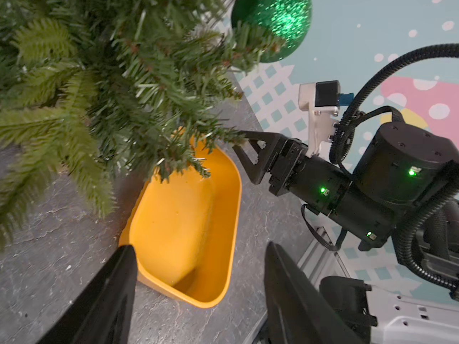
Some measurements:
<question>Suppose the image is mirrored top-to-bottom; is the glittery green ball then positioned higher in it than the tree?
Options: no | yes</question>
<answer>no</answer>
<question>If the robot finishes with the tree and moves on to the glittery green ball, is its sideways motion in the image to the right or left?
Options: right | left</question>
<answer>right</answer>
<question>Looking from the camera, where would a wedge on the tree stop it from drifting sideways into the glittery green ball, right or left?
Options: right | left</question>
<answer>right</answer>
